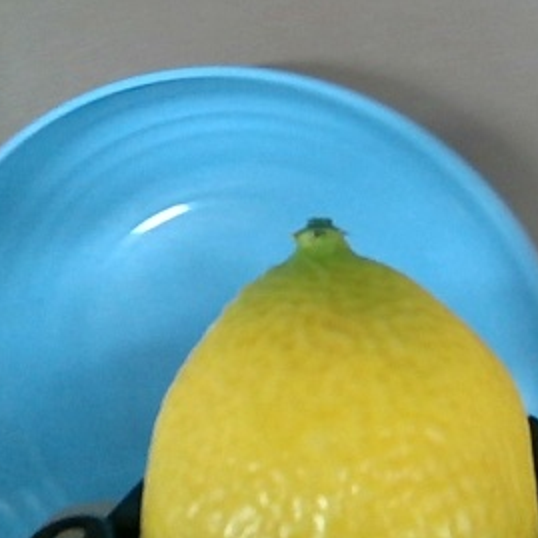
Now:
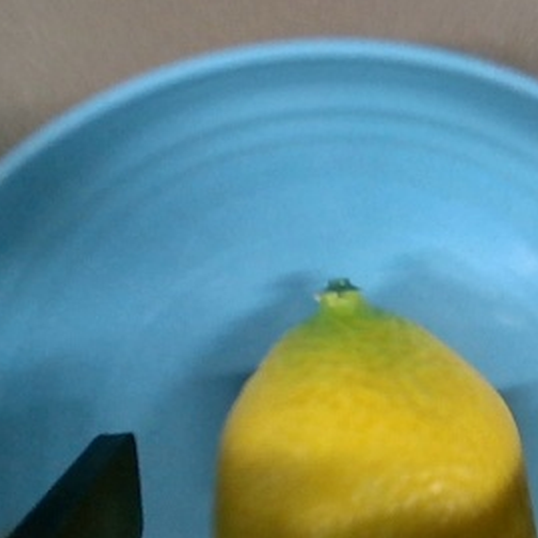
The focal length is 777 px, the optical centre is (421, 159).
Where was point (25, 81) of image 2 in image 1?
[15, 105]
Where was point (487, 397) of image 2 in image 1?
moved
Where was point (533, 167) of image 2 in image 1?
[360, 154]
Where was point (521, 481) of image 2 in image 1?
moved
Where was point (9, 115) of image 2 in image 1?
[6, 129]
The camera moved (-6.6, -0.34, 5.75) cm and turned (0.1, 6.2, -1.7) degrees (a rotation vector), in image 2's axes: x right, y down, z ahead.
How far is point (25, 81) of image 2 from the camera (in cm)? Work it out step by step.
Same point in image 1: (15, 105)
Lens distortion: small
With the camera's turn undone = (15, 105) rotated by (-0.1, -6.2, 1.7) degrees = (-97, 89)
Shift in x = -97 - 25 = -122 px
Pixels from centre = -97 - 421 = -518 px
Depth = (focal length * move right - pixels from centre * move ahead) / shift = (777 * (-6.6) - (-518) * 5.75) / (-122) = (-5128.2 - (-2978.5)) / (-122) = -2149.7 / (-122) = 17.6 cm
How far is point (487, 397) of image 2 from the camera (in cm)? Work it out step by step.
Same point in image 1: it moved, so can't triangulate
Estimated depth ≈ 14.6 cm
